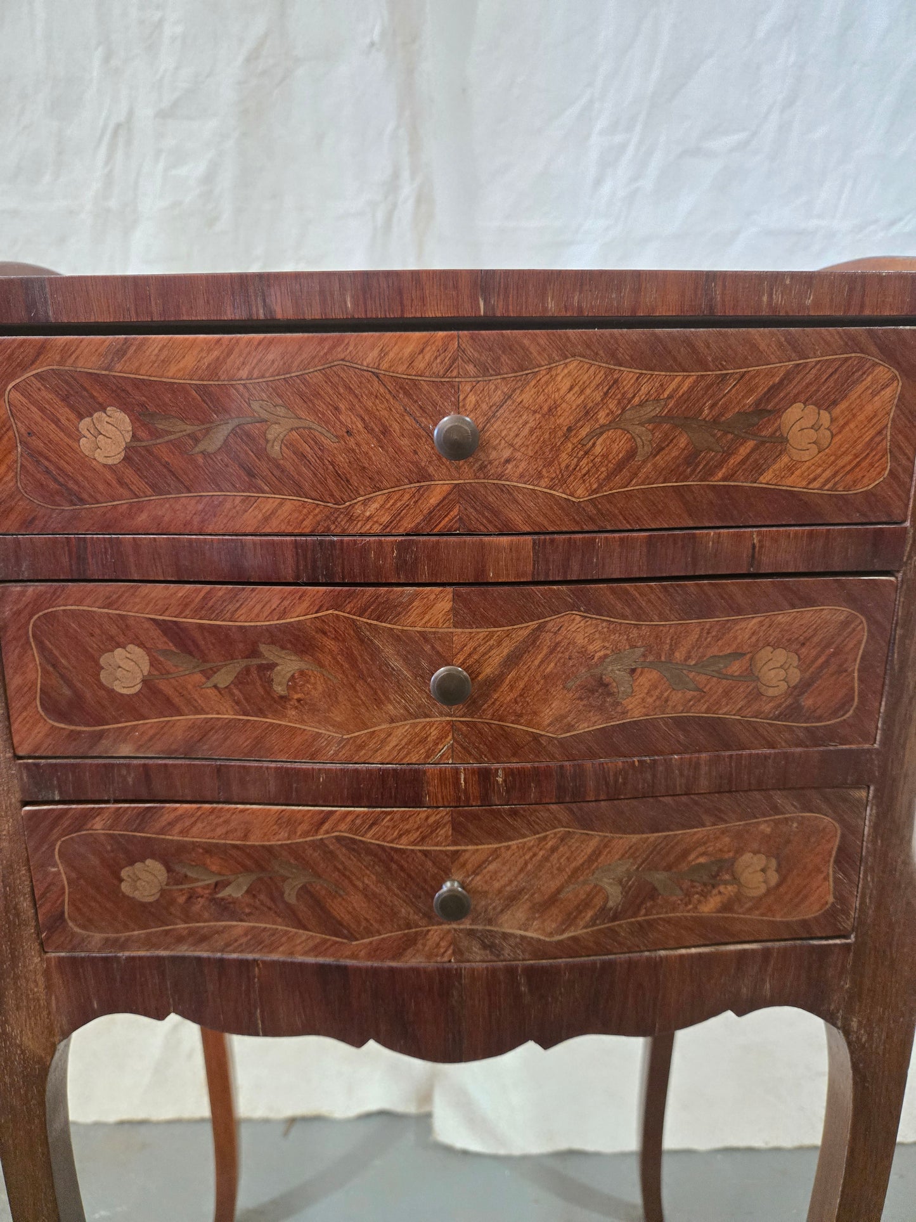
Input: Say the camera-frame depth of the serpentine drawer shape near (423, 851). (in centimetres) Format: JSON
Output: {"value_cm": 41.0}
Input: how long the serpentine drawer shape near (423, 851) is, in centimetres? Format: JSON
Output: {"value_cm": 32.0}
